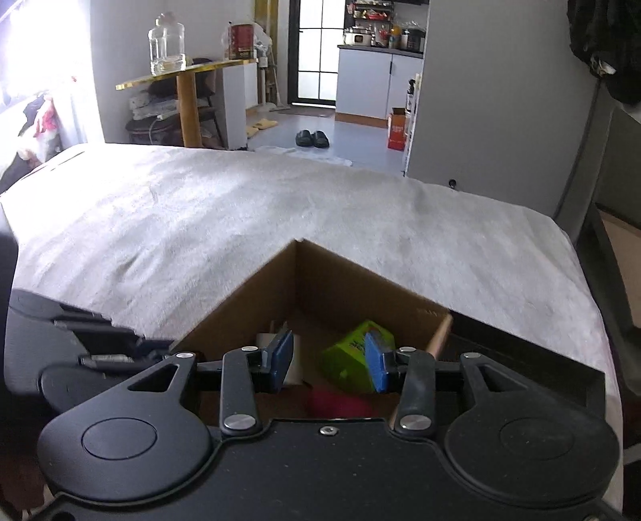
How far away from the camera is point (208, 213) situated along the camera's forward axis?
0.50m

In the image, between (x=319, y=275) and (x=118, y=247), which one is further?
(x=118, y=247)

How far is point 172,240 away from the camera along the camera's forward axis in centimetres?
42.8

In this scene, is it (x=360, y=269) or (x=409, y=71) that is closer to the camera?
(x=360, y=269)

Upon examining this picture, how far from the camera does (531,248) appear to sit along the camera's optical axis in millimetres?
452

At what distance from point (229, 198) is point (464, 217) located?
450mm

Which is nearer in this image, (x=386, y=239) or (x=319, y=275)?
(x=319, y=275)

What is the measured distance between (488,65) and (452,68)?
18.5 centimetres

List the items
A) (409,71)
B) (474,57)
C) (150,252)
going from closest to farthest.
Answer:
(150,252) → (474,57) → (409,71)

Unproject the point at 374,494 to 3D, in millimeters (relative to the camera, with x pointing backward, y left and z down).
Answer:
(-38, -8, 38)

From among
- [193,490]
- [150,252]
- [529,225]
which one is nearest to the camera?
[193,490]

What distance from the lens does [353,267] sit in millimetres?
250

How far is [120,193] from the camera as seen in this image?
567 mm

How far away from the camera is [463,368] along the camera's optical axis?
0.08 metres

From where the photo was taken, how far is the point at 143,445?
43 millimetres

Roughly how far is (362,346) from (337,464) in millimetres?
199

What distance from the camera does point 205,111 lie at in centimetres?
143.4

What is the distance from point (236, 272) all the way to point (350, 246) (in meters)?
0.17

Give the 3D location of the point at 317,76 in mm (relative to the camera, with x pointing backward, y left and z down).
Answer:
(-2790, 117, -2040)

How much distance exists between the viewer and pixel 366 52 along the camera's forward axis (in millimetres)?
2103

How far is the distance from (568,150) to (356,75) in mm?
1895

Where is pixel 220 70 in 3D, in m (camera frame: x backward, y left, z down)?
(-1.376, 0.620, -1.112)

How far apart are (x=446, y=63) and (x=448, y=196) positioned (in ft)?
3.31
